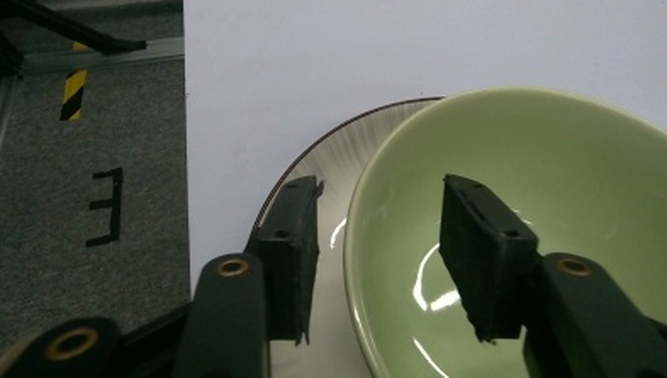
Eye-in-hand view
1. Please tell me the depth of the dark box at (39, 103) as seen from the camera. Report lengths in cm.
not in frame
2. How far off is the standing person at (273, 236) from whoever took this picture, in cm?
standing person not found
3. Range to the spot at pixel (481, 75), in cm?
22.7 centimetres
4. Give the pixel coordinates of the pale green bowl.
(577, 177)
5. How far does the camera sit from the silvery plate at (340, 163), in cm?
16.8 centimetres
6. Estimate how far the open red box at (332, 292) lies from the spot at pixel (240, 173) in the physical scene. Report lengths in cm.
open red box not found
